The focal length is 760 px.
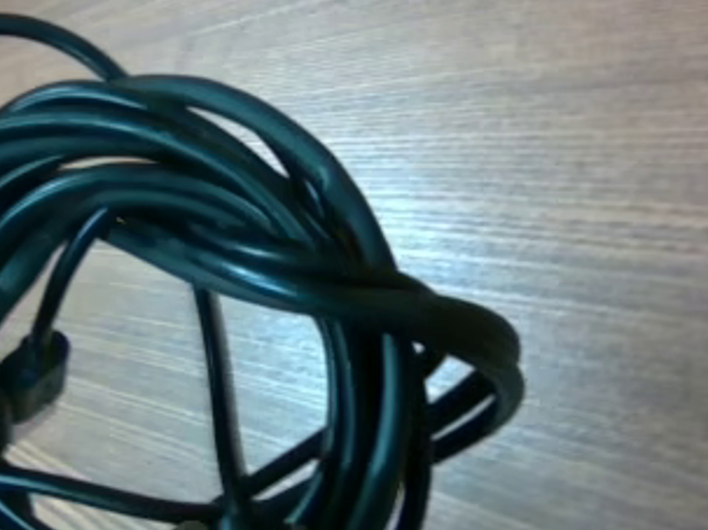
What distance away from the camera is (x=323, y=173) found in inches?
4.14

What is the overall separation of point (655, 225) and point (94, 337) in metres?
0.248

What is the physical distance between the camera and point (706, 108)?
228 millimetres

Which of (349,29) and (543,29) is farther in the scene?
(349,29)

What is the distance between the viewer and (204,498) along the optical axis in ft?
0.930

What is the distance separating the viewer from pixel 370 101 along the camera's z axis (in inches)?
11.88

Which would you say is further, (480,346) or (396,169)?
(396,169)

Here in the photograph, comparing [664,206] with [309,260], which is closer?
[309,260]

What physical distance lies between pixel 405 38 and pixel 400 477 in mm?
232

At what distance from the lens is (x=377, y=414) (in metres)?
0.103

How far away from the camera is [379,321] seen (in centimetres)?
9.8

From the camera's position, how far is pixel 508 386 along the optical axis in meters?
0.111

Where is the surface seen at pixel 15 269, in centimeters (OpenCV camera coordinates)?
(-5.4, 0.1, 11.5)

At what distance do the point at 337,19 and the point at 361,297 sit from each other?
0.839 ft

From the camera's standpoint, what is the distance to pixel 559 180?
246 millimetres

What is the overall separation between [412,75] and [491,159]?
0.054m

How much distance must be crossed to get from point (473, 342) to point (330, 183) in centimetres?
2.9

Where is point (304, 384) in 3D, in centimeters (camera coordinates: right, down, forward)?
(-1.9, 4.3, 27.4)

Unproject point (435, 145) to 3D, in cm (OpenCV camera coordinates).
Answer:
(2.8, -4.2, 27.7)

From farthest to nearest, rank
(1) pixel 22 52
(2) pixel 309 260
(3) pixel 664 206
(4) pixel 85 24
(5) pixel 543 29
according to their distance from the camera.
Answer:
(1) pixel 22 52
(4) pixel 85 24
(5) pixel 543 29
(3) pixel 664 206
(2) pixel 309 260

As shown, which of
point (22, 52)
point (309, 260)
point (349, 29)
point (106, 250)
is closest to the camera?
point (309, 260)

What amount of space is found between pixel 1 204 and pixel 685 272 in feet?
0.584

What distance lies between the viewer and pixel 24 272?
0.380ft
